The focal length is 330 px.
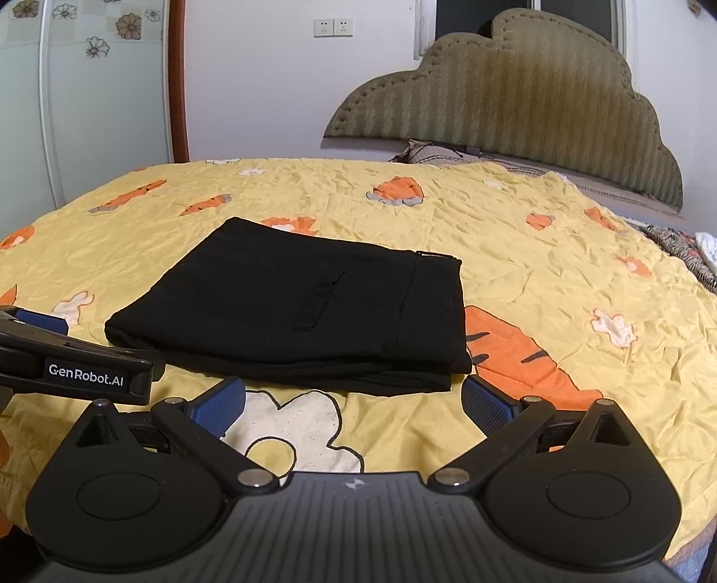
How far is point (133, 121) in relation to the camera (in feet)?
3.256

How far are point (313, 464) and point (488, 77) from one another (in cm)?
150.7

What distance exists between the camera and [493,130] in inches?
48.25

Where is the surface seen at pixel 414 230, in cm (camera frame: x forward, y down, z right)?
(42.8, -9.9, 7.3)

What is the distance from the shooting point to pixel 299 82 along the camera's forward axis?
1.193m

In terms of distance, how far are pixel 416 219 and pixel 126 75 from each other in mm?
1338

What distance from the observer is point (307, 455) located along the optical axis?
17.6 centimetres

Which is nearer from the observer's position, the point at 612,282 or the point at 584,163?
the point at 612,282

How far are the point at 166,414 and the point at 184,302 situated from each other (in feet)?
0.641

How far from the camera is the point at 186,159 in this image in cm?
134.1

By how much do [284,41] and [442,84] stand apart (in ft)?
2.321

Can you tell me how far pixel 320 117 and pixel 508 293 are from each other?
128.0cm

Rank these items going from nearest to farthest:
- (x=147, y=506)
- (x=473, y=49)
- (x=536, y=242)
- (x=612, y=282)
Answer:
1. (x=147, y=506)
2. (x=612, y=282)
3. (x=536, y=242)
4. (x=473, y=49)

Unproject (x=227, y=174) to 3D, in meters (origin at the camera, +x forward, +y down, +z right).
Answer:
(0.650, -0.285, -0.284)

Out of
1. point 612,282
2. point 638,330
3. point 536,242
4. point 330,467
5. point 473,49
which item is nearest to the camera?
point 330,467

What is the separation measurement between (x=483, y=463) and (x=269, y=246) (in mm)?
305

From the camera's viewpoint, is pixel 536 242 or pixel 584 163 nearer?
pixel 536 242

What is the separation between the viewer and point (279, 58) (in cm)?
113.7

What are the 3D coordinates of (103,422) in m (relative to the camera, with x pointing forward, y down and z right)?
(0.069, 0.032, -0.071)

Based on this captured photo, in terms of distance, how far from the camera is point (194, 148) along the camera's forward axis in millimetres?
1322

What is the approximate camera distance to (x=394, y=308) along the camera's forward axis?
0.249 metres

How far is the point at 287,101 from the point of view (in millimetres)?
1235

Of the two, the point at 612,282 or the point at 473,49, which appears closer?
the point at 612,282
